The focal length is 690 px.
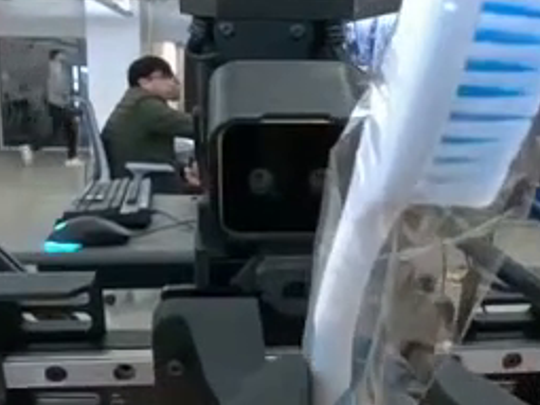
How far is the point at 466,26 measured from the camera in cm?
7.0

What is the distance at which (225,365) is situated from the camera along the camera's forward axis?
0.181 meters

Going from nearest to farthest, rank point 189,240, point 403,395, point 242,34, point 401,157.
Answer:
point 401,157 → point 403,395 → point 242,34 → point 189,240

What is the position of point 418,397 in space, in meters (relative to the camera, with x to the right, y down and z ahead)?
(0.022, 0.029, 0.099)

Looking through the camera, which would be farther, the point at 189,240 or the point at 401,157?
the point at 189,240

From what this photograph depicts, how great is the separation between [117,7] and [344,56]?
486.4cm

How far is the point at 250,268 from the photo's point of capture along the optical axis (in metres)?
0.218

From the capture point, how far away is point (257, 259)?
8.65 inches

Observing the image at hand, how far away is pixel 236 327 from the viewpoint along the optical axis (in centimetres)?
18.8

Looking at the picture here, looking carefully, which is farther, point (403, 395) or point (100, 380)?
point (100, 380)

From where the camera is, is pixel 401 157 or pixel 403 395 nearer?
pixel 401 157

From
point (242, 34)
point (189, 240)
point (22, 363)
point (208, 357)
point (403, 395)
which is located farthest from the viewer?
point (189, 240)

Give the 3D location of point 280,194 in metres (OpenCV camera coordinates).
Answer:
(0.004, -0.002, 0.217)

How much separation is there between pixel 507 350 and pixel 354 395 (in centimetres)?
13.0

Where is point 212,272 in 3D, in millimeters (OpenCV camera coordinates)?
(-18, 22, 219)

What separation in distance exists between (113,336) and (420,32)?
171mm

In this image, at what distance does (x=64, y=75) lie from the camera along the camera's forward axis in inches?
191.10

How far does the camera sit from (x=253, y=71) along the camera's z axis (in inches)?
8.63

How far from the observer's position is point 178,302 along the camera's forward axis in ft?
0.627

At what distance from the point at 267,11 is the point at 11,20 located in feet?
16.664

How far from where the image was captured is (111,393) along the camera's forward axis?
0.210 metres

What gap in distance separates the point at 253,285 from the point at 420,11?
0.152m
